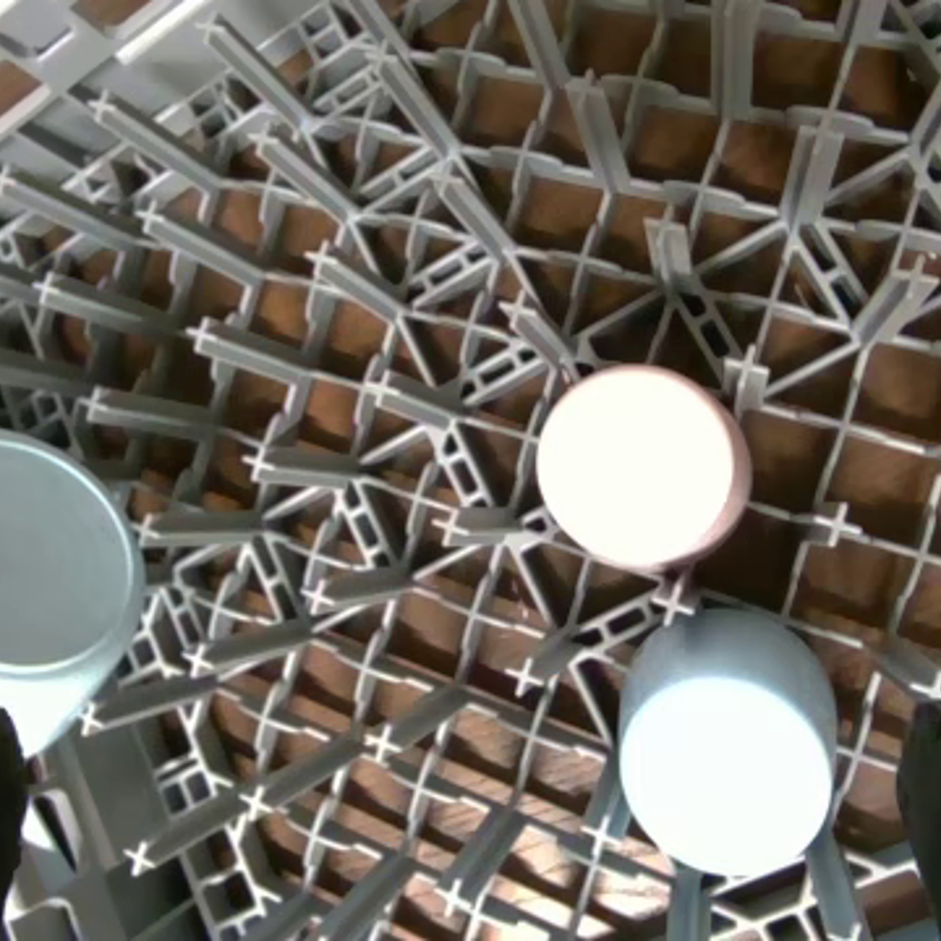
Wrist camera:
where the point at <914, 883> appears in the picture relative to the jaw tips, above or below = Below.
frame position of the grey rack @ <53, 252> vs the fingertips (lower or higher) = Higher.
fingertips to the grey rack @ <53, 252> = 16.2 inches.
